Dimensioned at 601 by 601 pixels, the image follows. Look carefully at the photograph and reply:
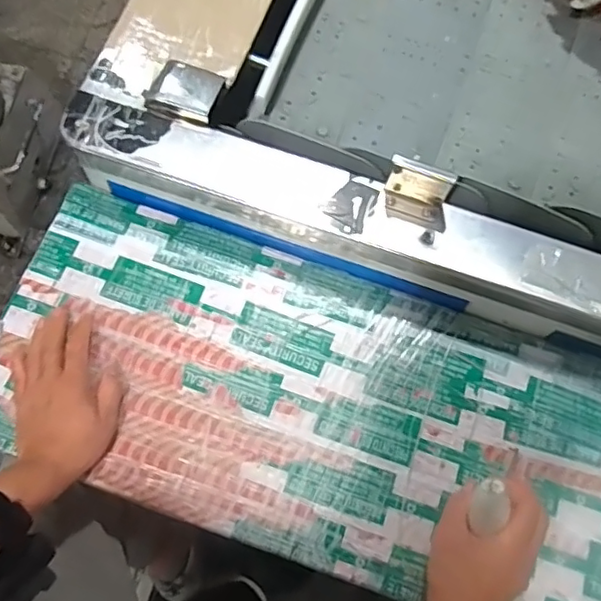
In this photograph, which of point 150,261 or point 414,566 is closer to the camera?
point 414,566

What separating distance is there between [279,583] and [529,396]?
78.2 centimetres

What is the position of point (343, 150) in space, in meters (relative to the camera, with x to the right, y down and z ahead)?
(0.050, -0.173, 0.689)

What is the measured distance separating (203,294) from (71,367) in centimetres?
16.4

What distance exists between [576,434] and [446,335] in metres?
0.175

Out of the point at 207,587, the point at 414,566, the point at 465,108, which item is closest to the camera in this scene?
the point at 414,566

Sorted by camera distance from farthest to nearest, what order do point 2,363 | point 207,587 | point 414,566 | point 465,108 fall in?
point 207,587, point 465,108, point 2,363, point 414,566

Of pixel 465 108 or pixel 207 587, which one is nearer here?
pixel 465 108

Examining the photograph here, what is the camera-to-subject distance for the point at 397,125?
0.750m

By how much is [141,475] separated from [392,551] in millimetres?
272

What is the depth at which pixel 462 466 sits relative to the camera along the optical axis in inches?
24.63

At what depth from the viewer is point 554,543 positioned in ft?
1.964

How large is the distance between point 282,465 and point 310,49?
537 mm

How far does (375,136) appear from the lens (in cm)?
74.2

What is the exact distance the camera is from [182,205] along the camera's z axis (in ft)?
2.338

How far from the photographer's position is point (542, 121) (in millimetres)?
742

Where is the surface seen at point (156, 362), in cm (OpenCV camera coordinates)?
(-16.2, 7.1, 65.7)

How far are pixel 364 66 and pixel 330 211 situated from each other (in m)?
0.251

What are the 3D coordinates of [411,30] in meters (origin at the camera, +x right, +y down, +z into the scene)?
(0.150, -0.363, 0.807)

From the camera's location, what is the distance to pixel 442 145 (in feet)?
2.409

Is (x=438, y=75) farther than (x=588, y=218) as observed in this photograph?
Yes

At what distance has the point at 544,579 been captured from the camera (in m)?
0.589

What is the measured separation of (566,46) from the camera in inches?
31.17
